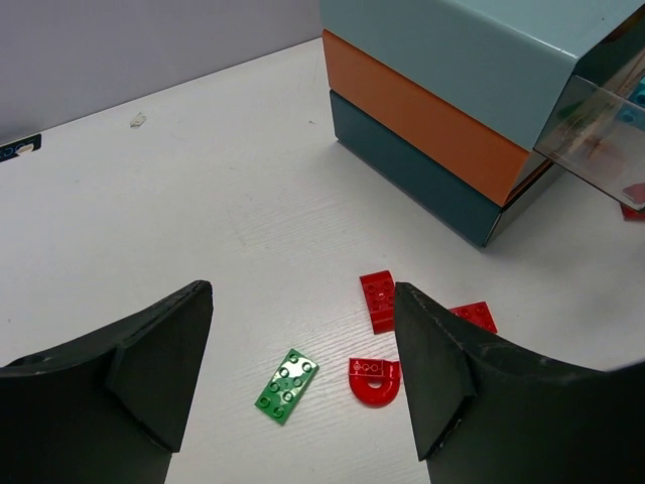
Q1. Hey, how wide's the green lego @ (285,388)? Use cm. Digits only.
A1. 3.3

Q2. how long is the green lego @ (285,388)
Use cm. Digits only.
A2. 6.2

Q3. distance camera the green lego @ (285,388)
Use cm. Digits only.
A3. 37.4

